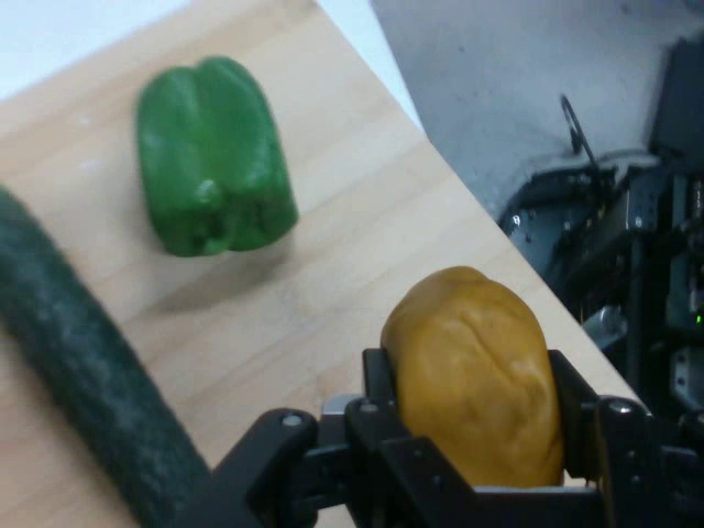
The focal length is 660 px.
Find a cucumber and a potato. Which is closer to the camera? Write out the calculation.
Cucumber: at (89, 378), depth ≈ 26.8 cm
Potato: at (475, 378), depth ≈ 15.5 cm
Compare the depths: 15.5 < 26.8
Closer: potato
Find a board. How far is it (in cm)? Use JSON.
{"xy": [330, 276], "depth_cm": 32.4}
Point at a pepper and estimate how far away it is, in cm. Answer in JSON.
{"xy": [211, 155], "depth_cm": 27.1}
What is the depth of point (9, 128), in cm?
33.8
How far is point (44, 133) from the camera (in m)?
0.338
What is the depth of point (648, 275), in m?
0.627
